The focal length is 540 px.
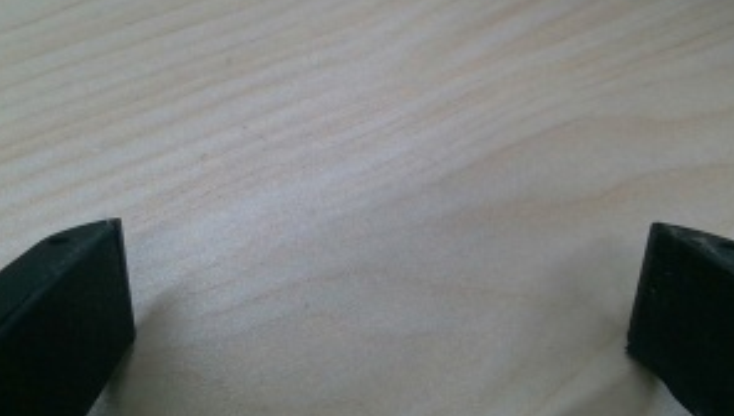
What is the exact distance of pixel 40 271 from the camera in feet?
0.217

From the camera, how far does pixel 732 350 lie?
73 millimetres

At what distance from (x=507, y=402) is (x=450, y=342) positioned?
1.4cm

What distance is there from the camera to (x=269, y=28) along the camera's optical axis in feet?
0.432

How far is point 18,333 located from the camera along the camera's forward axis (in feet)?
0.191

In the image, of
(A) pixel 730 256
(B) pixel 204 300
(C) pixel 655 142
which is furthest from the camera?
(C) pixel 655 142

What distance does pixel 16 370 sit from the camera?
2.29 inches

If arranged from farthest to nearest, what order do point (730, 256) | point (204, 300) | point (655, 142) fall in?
point (655, 142), point (204, 300), point (730, 256)

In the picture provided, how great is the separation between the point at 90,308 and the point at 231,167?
0.156ft

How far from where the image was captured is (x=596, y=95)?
0.125 meters

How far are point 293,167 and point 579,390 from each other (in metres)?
0.069

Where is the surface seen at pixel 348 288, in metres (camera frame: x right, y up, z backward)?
(-0.004, -0.015, -0.102)

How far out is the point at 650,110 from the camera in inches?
4.88

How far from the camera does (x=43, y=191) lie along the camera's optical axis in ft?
0.357

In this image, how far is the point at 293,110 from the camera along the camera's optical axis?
12.1 cm

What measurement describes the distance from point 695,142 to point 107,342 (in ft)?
0.401

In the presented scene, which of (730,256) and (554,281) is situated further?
(554,281)

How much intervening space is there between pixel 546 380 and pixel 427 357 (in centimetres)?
2.1

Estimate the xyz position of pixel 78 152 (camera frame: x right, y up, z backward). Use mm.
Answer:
(-63, 12, -114)

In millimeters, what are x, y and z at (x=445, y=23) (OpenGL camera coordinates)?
(19, 45, -134)

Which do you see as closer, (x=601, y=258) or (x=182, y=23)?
(x=601, y=258)

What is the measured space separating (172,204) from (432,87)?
2.49 inches

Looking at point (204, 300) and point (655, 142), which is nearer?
point (204, 300)
